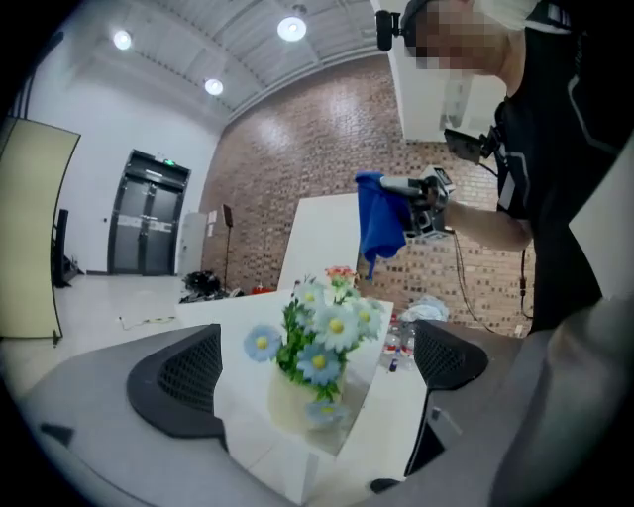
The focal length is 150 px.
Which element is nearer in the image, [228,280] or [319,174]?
[319,174]

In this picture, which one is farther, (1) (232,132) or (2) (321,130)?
(1) (232,132)

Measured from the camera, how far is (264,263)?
2407 mm

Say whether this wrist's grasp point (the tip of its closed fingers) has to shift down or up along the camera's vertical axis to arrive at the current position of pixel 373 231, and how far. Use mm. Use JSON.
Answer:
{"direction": "up", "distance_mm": 91}

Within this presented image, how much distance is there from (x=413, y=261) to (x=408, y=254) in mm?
91

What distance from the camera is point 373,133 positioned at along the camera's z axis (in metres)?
1.752

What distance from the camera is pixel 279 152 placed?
250.2cm

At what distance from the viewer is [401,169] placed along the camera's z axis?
1.579m

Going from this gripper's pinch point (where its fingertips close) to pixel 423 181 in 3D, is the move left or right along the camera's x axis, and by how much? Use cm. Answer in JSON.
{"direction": "right", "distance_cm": 20.1}

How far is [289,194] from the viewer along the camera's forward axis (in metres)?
2.287

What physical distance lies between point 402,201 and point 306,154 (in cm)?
249.9

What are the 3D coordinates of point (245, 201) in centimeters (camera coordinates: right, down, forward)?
(-152.5, -103.4, 278.1)

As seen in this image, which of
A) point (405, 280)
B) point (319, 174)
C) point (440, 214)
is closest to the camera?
point (440, 214)

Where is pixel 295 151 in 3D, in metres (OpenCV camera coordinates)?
(-0.431, -1.789, 2.335)

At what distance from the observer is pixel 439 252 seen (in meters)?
1.328

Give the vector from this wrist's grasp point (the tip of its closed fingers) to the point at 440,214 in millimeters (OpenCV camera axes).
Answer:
(240, -132, 147)

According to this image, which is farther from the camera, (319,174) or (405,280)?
(319,174)

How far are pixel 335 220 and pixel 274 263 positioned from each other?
117.1 cm

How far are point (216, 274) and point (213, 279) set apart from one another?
163 millimetres

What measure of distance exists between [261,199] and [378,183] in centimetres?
274.6

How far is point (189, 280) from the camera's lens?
268.1 cm

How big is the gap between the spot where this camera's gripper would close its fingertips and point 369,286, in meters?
1.633

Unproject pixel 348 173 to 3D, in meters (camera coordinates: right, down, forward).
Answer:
(0.382, -1.071, 1.890)

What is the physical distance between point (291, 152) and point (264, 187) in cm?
81.1

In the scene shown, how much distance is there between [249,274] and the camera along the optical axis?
2556 mm

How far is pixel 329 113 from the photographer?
211.3 cm

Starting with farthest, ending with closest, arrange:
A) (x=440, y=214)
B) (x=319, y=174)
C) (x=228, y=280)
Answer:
(x=228, y=280) > (x=319, y=174) > (x=440, y=214)
